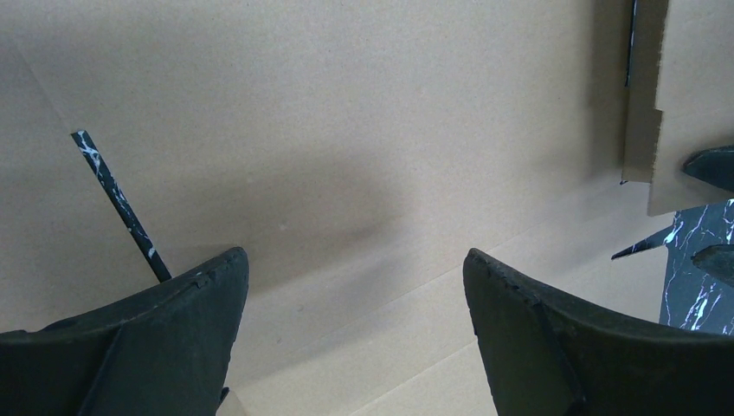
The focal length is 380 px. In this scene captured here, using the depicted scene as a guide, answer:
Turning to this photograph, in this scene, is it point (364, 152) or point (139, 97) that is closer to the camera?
point (139, 97)

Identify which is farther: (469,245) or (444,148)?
(469,245)

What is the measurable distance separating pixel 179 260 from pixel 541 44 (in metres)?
0.185

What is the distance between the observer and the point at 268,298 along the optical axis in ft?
0.526

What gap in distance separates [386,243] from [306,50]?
0.295 ft

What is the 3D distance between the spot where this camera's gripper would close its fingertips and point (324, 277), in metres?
0.026

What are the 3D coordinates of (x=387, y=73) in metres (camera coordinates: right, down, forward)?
(0.011, -0.055, 0.149)

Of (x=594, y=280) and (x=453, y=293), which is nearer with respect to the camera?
(x=453, y=293)

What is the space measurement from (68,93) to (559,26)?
201 mm

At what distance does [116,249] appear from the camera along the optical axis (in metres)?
0.129

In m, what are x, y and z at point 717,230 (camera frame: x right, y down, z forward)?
(0.309, 0.016, 0.319)

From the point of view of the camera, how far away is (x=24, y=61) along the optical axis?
0.104 meters

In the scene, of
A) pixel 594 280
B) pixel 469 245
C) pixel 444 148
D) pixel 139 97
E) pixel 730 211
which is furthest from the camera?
pixel 730 211

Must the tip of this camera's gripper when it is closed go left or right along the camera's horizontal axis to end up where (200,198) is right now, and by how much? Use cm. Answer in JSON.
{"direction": "left", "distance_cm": 5.6}

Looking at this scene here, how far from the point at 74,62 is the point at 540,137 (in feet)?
0.650

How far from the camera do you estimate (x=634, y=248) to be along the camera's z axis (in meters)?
0.271

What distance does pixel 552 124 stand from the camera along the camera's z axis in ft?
0.641

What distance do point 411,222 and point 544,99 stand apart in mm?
93

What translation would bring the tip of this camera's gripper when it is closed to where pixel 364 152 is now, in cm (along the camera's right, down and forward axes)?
(0.4, -4.2, 0.7)

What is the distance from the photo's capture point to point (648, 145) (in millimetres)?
215

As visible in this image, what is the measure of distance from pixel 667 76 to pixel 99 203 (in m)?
0.234

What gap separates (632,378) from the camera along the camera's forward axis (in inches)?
2.23

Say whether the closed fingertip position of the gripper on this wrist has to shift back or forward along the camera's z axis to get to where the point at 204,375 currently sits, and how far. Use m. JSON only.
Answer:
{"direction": "back", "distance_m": 0.042}

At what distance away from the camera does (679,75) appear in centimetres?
16.5

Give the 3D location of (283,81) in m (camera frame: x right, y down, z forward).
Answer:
(-0.028, -0.046, 0.134)

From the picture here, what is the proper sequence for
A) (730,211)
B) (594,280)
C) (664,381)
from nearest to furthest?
1. (664,381)
2. (594,280)
3. (730,211)

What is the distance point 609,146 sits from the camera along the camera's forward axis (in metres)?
0.220
